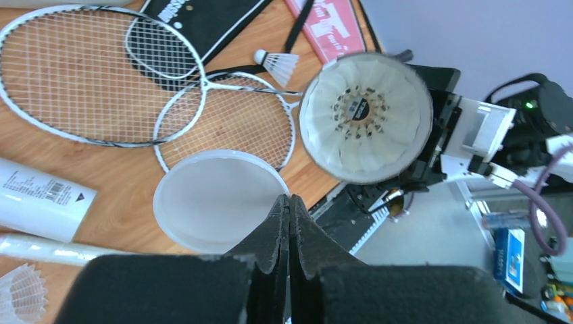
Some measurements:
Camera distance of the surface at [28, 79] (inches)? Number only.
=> 14.3
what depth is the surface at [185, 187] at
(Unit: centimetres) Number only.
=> 13.5
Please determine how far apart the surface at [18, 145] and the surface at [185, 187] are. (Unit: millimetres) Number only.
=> 354
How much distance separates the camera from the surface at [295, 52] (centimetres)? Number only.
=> 59.5
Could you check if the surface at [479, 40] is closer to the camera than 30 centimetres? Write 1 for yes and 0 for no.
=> 0
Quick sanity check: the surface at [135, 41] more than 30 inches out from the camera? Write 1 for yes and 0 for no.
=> 0
